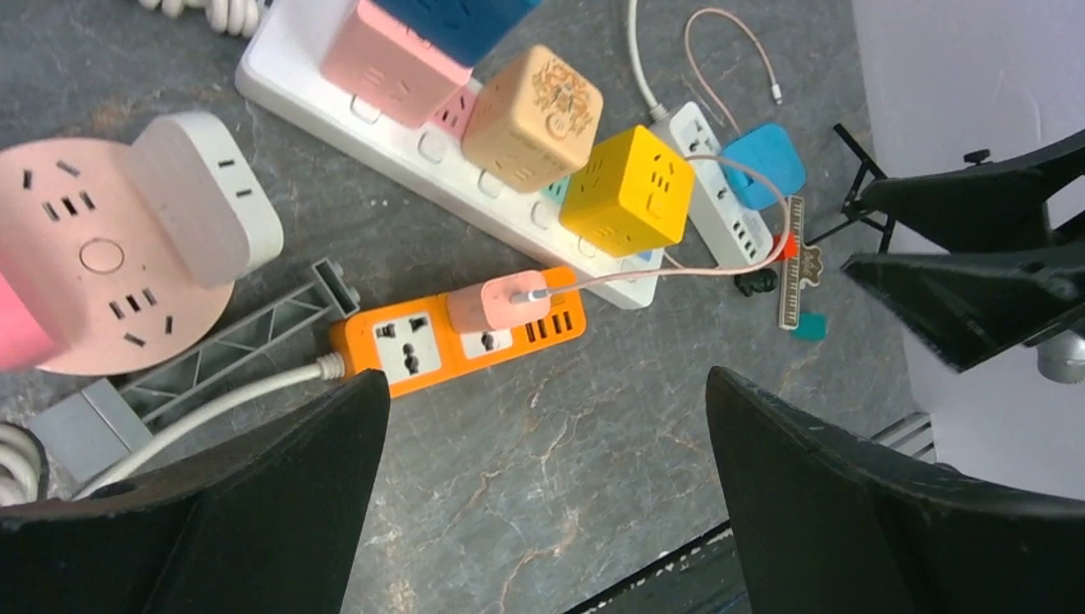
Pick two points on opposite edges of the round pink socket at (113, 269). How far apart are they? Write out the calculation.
Actual span ≈ 9.9 cm
Edges: (62, 140), (151, 364)
Span in the image = √((151 - 62)² + (364 - 140)²) = 241 px
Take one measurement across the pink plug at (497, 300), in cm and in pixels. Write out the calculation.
Actual span ≈ 2.8 cm
Edges: (492, 278), (505, 329)
Span in the image = √((505 - 492)² + (329 - 278)²) = 53 px
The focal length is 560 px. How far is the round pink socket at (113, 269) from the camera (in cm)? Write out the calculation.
Distance = focal length · actual span / span in the image = 560 · 9.9 / 241 = 23.0 cm
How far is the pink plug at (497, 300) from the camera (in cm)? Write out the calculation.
Distance = focal length · actual span / span in the image = 560 · 2.8 / 53 = 29.6 cm
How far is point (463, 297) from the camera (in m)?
0.304
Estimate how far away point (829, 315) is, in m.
0.637
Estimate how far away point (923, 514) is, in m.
0.062
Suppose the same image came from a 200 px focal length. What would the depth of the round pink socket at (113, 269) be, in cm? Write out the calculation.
Distance = focal length · actual span / span in the image = 200 · 9.9 / 241 = 8.2 cm
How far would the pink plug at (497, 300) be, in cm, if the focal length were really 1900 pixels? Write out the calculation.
Distance = focal length · actual span / span in the image = 1900 · 2.8 / 53 = 100.4 cm
